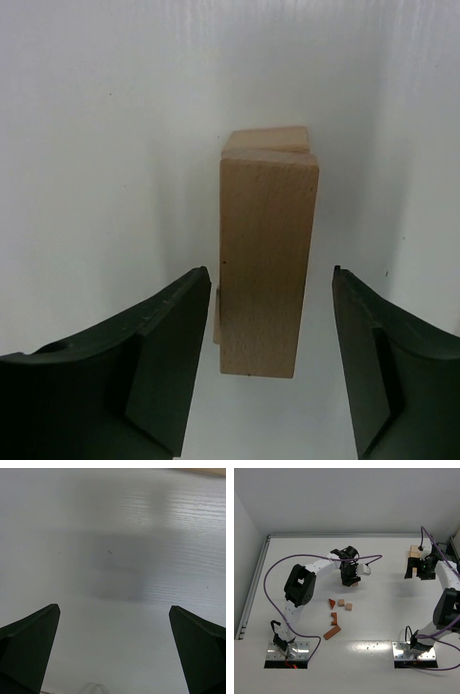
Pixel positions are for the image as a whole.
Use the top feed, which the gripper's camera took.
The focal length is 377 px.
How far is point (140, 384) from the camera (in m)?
0.084
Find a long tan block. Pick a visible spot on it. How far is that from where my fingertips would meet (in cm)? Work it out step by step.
Where the fingertips would meet: pixel (269, 277), depth: about 14.9 cm
Long tan block: pixel (268, 259), depth: about 12.3 cm
Forward = object depth - fingertip depth = 12.3 - 14.9 = -2.6 cm
Right of the fingertips: about 0.1 cm
Down from the fingertips: about -0.9 cm
Total distance = sqrt(forward^2 + right^2 + down^2) = sqrt((-2.6)^2 + 0.1^2 + (-0.9)^2) = 2.8 cm
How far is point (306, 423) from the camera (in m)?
0.229
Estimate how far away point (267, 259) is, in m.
0.123
